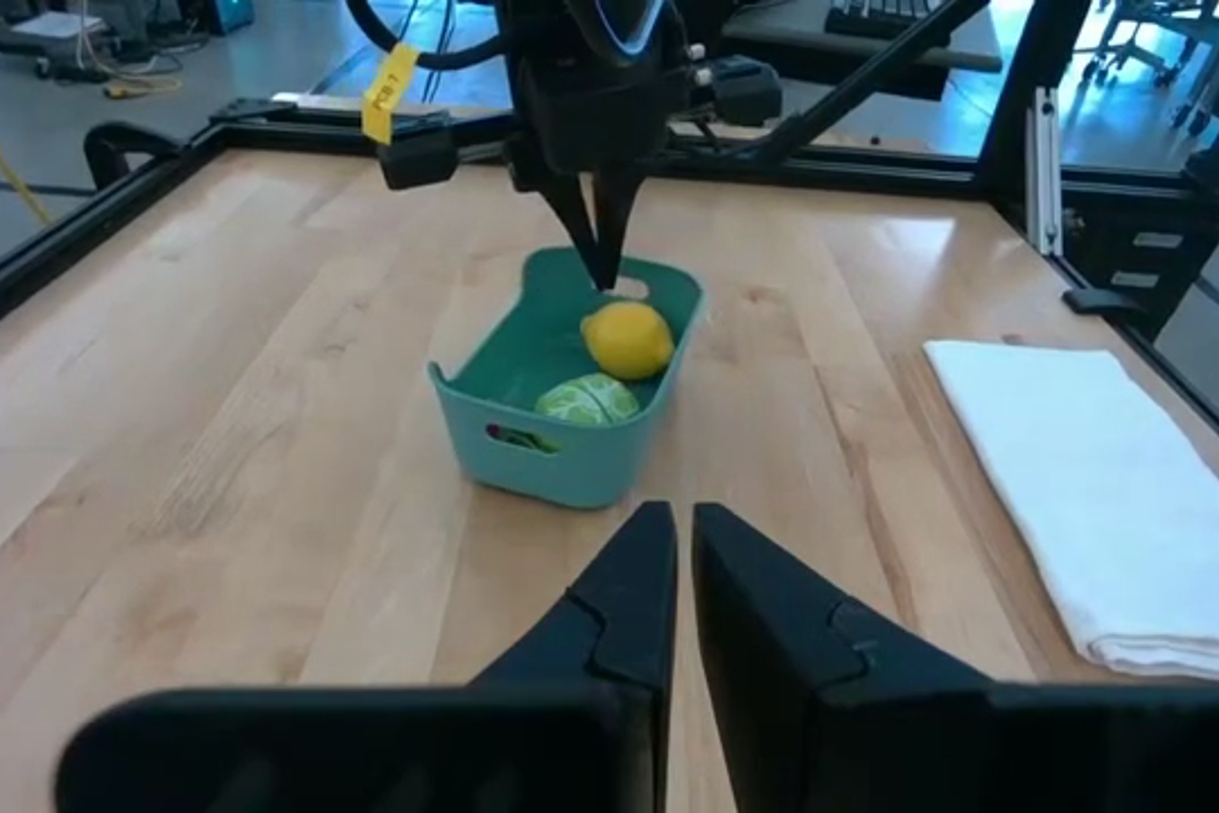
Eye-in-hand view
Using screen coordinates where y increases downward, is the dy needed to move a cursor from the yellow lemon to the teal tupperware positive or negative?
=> Positive.
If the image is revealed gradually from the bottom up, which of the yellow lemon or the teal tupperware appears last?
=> The yellow lemon.
